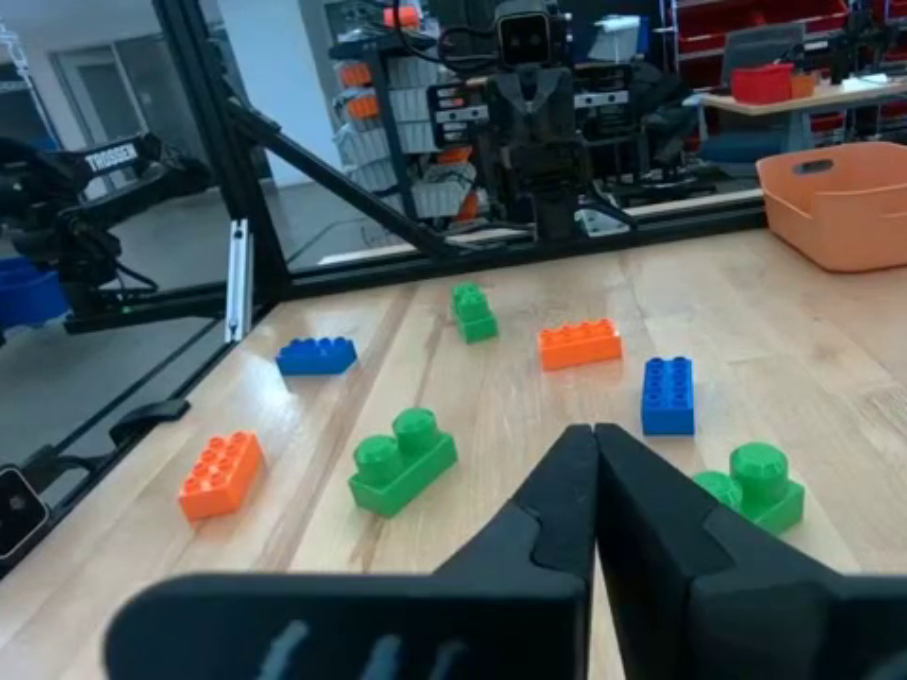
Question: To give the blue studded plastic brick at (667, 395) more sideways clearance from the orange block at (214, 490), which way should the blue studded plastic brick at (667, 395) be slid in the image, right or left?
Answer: right

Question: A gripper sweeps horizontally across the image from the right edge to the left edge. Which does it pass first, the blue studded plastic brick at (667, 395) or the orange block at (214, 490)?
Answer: the blue studded plastic brick

